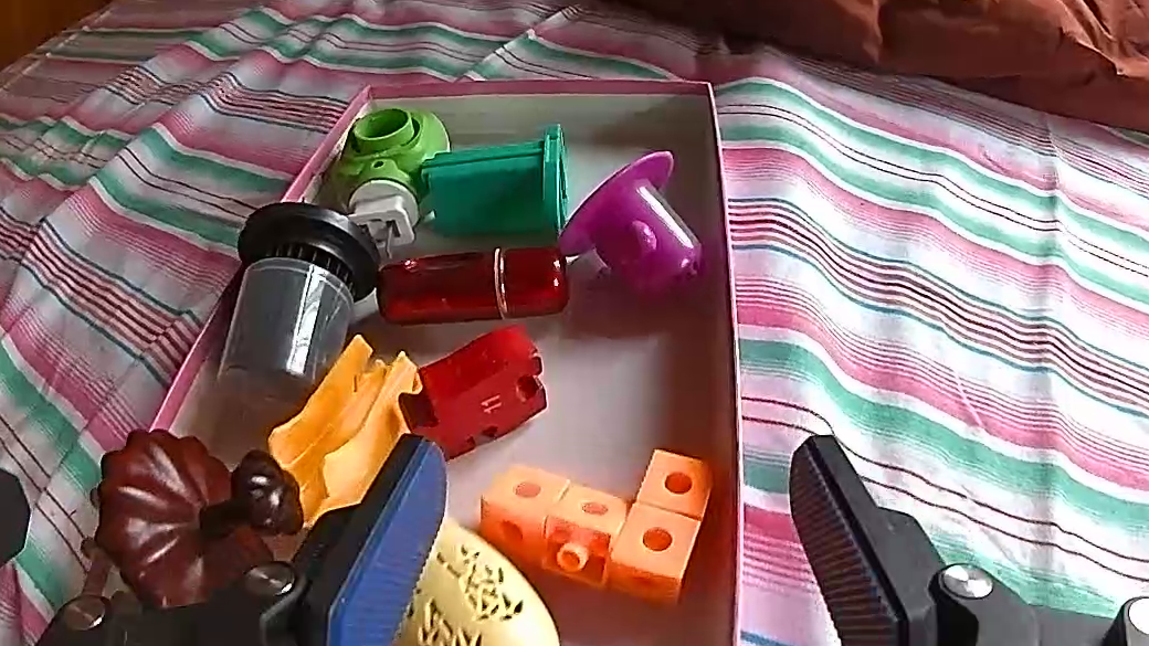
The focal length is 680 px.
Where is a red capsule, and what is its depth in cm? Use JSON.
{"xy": [480, 282], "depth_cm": 24.2}
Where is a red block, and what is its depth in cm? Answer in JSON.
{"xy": [486, 387], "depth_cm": 20.5}
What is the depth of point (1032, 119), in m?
0.380
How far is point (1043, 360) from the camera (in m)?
0.242
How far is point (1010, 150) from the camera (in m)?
0.356
